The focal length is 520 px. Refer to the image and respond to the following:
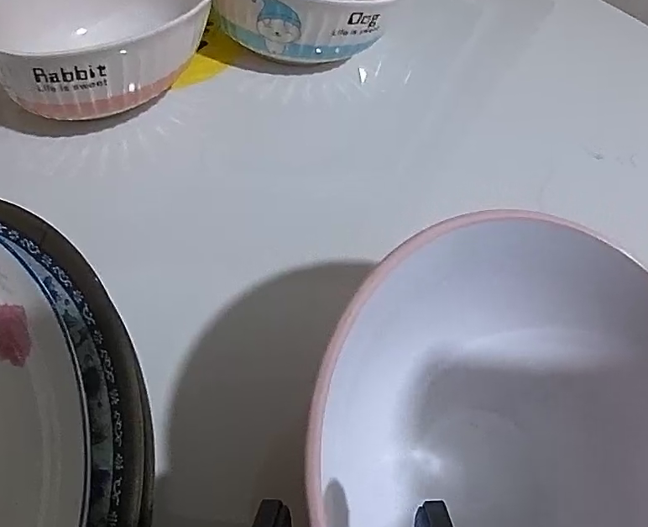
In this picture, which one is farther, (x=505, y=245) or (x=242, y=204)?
(x=242, y=204)

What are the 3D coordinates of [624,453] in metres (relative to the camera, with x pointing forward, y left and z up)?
(0.155, -0.110, -0.064)

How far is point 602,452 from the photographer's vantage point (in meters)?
0.160

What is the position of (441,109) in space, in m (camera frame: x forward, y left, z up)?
(0.296, -0.067, 0.094)

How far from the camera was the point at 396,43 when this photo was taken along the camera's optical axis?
1.071 ft

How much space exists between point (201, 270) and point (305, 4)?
0.135 metres

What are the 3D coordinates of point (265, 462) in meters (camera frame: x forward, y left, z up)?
(0.170, 0.021, -0.069)

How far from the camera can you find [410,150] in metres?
0.269

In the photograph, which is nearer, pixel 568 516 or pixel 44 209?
pixel 568 516

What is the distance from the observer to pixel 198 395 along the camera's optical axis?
178 millimetres

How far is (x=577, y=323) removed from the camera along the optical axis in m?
0.165

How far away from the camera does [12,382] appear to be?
148 mm

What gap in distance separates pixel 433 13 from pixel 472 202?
19.9 cm

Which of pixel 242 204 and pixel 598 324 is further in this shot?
pixel 242 204

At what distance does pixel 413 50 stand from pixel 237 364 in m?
0.246

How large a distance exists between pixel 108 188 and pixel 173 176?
3.0 centimetres

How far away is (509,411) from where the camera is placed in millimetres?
174

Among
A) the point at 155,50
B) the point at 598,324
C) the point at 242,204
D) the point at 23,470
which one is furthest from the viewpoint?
the point at 242,204

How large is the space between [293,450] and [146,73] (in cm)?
16.8

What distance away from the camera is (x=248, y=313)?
0.199m

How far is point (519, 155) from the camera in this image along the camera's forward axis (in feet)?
0.957

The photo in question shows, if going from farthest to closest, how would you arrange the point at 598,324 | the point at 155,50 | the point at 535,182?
the point at 535,182 → the point at 155,50 → the point at 598,324

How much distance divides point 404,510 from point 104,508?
0.096 meters
